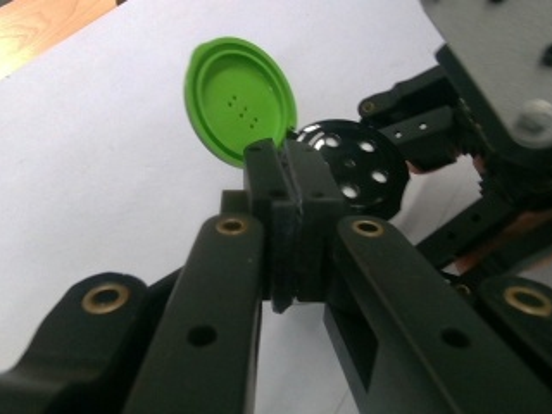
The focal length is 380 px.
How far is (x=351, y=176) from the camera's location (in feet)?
0.40

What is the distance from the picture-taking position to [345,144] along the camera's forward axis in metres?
0.13

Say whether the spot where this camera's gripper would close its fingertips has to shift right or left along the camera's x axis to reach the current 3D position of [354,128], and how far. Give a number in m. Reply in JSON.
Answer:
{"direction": "right", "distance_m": 0.028}

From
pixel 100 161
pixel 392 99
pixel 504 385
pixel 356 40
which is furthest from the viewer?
pixel 356 40

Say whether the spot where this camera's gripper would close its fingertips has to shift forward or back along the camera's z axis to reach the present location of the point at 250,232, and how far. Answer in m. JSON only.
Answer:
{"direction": "back", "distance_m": 0.030}

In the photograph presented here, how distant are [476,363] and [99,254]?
0.645 ft

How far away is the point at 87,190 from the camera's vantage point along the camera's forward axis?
8.62 inches

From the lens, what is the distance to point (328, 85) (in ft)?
0.92

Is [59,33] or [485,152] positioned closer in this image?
[485,152]

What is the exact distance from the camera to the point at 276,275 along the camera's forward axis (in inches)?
3.49

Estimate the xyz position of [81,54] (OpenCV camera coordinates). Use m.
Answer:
(-0.145, -0.114, 0.269)

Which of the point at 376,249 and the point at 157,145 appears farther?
the point at 157,145

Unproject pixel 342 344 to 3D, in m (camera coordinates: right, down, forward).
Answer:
(0.014, 0.030, 0.083)

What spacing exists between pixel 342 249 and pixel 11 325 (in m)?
0.19

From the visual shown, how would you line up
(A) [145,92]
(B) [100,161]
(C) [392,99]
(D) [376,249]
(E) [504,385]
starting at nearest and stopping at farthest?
(E) [504,385] → (D) [376,249] → (C) [392,99] → (B) [100,161] → (A) [145,92]

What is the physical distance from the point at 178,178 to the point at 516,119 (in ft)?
0.60

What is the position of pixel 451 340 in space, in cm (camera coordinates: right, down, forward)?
(2.6, 2.0, 5.6)

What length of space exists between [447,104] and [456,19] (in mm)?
64

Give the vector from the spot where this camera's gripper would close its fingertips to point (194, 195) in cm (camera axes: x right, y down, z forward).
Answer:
(-4.8, -0.2, 11.8)

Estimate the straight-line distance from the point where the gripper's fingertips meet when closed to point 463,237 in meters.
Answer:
0.07

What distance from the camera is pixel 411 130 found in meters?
0.15

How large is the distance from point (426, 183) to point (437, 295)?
0.20 meters

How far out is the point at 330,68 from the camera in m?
0.29

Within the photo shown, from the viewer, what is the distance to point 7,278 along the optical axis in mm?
190

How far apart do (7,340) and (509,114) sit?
0.22 metres

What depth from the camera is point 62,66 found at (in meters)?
0.26

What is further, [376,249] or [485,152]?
[485,152]
